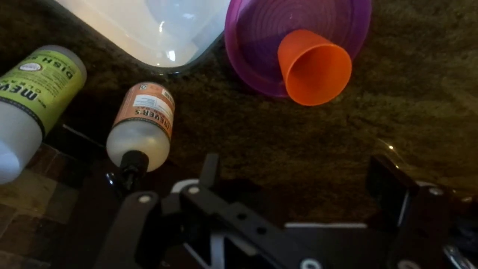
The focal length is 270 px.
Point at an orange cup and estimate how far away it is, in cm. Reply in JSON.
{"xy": [314, 61], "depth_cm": 36.4}
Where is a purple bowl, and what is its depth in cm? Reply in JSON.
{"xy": [261, 19], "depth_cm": 35.2}
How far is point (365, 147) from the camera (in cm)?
51.9
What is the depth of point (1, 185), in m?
0.29
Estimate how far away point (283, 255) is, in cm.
7.2
